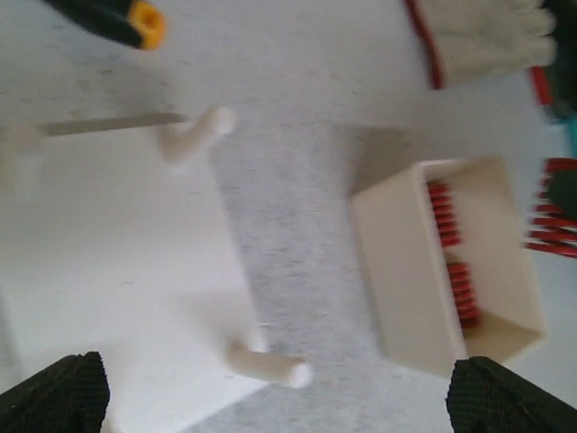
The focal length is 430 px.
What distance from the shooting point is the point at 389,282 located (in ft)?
0.987

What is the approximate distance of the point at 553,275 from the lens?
0.496m

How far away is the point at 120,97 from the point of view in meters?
0.242

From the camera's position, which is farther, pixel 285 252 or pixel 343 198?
pixel 343 198

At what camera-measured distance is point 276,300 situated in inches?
10.84

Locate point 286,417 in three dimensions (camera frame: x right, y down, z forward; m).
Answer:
(-0.001, 0.127, 0.263)

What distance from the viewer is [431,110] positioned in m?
0.419

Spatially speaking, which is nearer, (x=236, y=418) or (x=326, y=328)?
(x=236, y=418)

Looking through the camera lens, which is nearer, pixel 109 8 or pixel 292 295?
pixel 109 8

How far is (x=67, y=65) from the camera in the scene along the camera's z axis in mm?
228

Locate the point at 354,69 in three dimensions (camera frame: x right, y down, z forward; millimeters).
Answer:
(56, -124, 364)

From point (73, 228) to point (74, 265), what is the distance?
0.018m

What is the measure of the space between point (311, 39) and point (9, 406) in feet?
1.087

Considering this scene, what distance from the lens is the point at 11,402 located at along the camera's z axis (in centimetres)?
6.5

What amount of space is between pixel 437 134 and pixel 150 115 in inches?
11.05

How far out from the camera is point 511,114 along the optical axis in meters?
0.511

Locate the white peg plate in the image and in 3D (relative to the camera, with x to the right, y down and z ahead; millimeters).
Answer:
[111, 258], at (-88, 21, 208)

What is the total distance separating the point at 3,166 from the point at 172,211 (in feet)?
0.265
